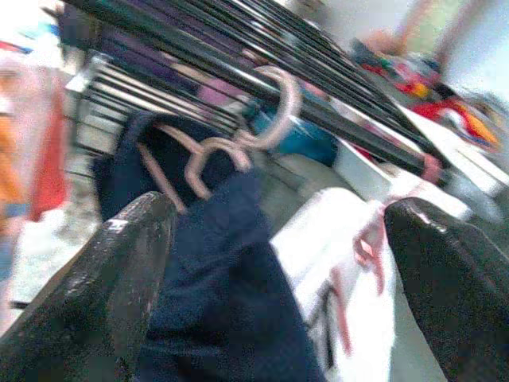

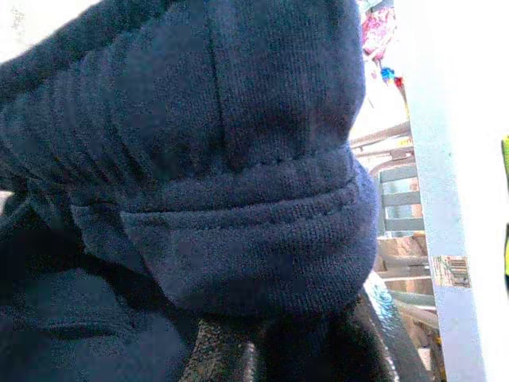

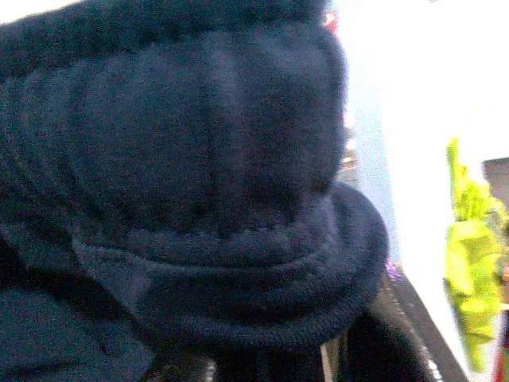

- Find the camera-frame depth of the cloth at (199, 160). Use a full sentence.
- The camera sees the cloth at (199, 160) at a depth of 5.8 centimetres.
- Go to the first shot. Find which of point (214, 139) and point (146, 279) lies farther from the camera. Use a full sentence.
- Of point (214, 139) and point (146, 279), the more distant from the viewpoint is point (214, 139).
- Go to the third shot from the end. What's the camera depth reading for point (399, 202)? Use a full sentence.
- From where the picture was taken, point (399, 202) is about 9.4 centimetres away.
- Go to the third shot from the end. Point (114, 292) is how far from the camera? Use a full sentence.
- The z-distance from the camera to point (114, 292) is 6.2 centimetres.
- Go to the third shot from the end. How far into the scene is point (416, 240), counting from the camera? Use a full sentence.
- The camera is separated from point (416, 240) by 8.4 centimetres.
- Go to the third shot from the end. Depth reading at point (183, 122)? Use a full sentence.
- Point (183, 122) lies at roughly 28.4 centimetres from the camera.
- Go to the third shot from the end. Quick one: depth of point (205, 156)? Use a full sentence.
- Along the camera's viewing axis, point (205, 156) is 27.3 centimetres out.
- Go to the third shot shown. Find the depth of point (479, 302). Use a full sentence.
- The camera is separated from point (479, 302) by 43.9 centimetres.
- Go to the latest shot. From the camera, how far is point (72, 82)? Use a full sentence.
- The range from the camera to point (72, 82) is 6.2 centimetres.
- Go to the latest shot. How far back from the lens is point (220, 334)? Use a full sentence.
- Along the camera's viewing axis, point (220, 334) is 5.7 centimetres out.
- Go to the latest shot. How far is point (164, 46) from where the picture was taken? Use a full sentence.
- Point (164, 46) sits 6.0 centimetres from the camera.
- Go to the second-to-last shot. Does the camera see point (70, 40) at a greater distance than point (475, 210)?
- no
